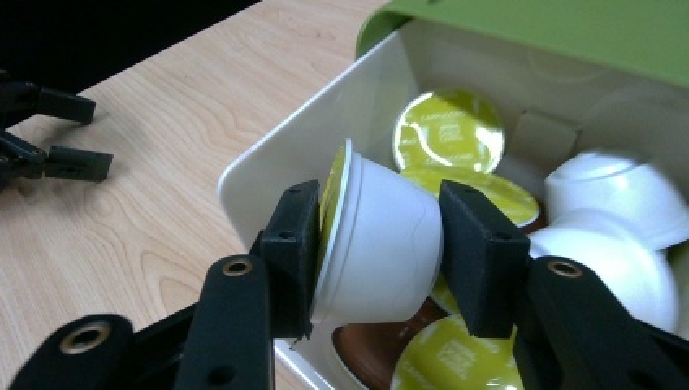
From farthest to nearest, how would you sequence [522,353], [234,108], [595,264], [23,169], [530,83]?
[234,108], [23,169], [530,83], [595,264], [522,353]

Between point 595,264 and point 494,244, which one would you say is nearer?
point 494,244

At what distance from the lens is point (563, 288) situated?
6.2cm

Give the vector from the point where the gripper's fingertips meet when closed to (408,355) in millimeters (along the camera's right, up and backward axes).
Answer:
(13, -47, -6)

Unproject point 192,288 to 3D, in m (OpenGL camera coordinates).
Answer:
(-0.092, -0.057, -0.214)

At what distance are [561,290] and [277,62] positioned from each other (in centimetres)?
36.3

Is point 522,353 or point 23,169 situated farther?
point 23,169

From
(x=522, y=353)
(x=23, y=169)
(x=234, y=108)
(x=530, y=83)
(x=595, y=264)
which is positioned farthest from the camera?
(x=234, y=108)

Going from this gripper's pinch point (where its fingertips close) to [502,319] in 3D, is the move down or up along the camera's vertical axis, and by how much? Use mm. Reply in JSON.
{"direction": "down", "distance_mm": 20}

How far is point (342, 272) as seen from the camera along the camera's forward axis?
0.078 meters

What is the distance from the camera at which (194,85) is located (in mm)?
359

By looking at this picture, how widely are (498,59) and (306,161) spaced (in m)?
0.096

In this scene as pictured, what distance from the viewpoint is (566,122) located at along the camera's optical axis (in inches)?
6.05

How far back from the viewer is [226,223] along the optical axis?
0.795 ft

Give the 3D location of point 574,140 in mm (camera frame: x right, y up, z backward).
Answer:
(102, 24, -156)

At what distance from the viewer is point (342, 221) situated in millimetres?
78

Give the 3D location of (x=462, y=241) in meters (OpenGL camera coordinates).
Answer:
(0.028, -0.011, -0.083)

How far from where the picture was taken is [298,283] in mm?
73

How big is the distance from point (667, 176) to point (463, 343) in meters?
0.100

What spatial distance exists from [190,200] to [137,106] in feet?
0.511

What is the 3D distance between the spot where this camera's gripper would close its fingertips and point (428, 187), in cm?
2.7

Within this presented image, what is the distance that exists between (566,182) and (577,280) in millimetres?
92

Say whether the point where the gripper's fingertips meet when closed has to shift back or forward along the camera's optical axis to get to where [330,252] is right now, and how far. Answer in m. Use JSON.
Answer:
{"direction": "back", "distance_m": 0.035}

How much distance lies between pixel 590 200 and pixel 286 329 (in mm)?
123

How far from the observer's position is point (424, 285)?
0.084m

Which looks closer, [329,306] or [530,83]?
[329,306]

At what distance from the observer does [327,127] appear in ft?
0.467
